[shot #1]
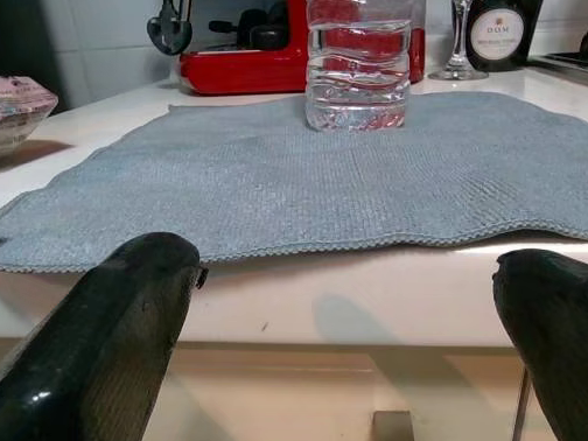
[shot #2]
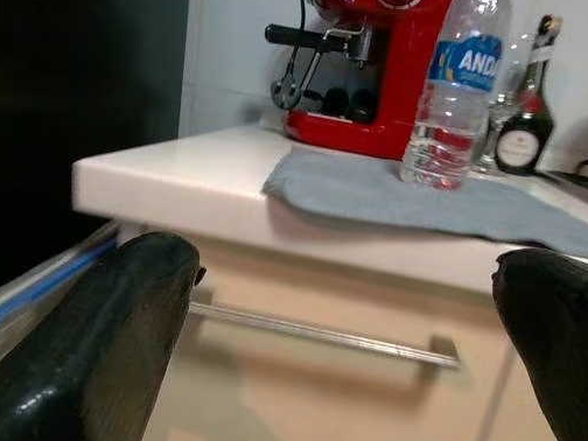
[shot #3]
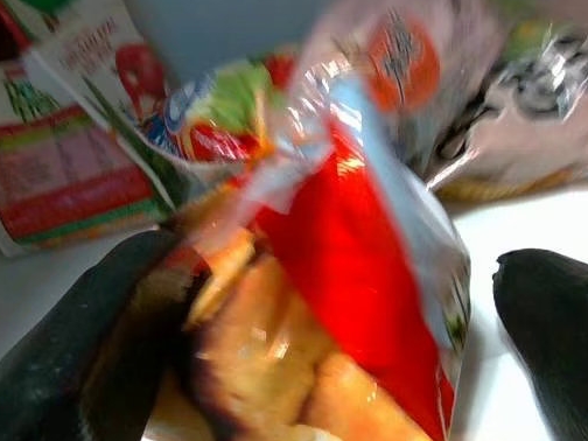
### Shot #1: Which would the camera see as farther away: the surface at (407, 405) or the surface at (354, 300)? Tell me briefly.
the surface at (407, 405)

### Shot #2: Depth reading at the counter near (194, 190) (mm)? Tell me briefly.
308 millimeters or so.

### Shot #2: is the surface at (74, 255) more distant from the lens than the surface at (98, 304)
yes

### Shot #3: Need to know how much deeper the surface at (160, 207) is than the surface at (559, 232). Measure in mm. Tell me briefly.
Around 42 millimeters deeper.

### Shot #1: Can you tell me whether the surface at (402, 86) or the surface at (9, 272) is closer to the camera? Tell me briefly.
The surface at (9, 272), by the look of it.

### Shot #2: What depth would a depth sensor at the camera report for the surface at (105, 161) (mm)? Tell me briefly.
Somewhere near 320 millimeters.

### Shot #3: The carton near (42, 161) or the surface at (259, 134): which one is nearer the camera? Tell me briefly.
Going with the surface at (259, 134).

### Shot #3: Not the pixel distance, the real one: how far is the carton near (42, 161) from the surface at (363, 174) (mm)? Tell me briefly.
Somewhere around 122 millimeters.

